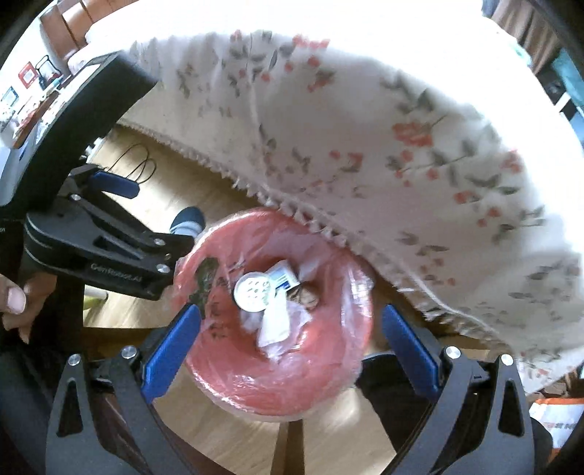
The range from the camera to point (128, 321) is 0.557m.
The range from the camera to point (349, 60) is 0.102m.
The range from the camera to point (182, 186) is 0.704m.
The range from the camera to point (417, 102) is 0.097m.
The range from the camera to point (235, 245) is 0.385m.
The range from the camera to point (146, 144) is 0.788m.
